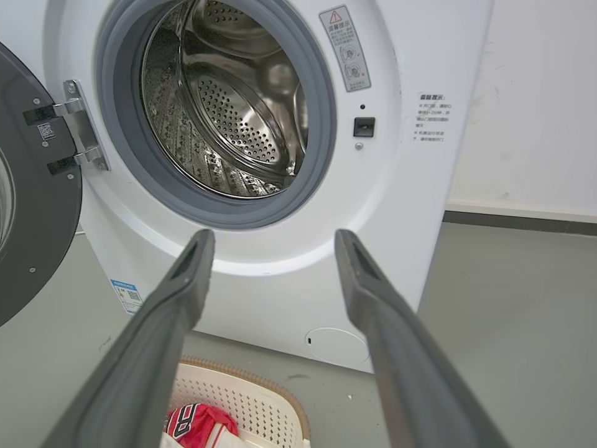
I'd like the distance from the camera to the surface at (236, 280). 52.5 centimeters, roughly.
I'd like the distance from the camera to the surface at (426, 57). 28.6 centimeters, roughly.
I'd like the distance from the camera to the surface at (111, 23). 35.0 centimeters, roughly.
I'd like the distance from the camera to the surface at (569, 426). 53.6 centimeters, roughly.
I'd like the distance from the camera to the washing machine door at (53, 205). 42.0 centimeters, roughly.
